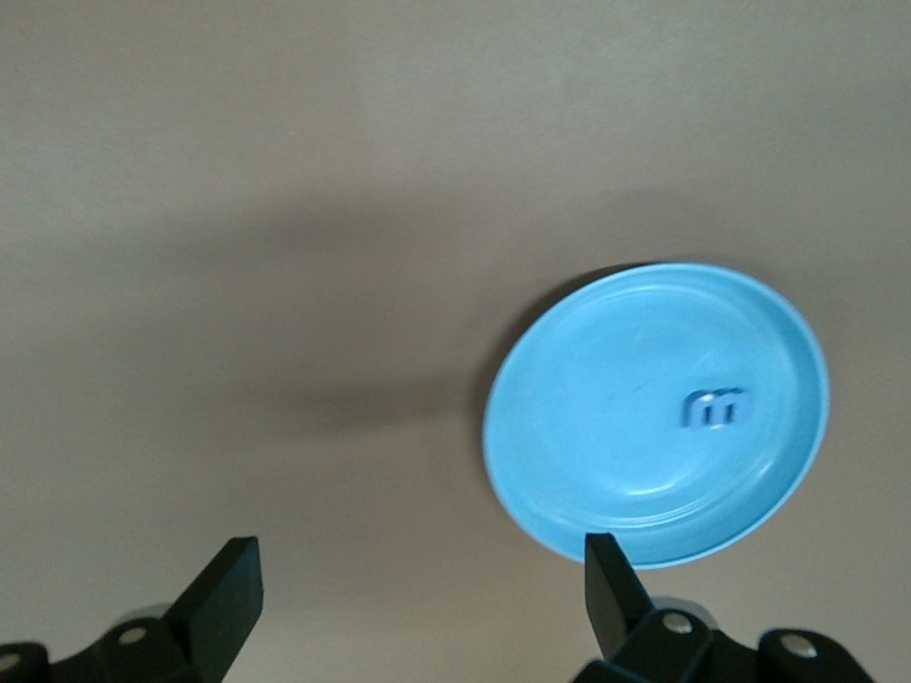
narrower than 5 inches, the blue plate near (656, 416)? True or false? False.
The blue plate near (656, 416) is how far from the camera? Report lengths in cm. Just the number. 33.6
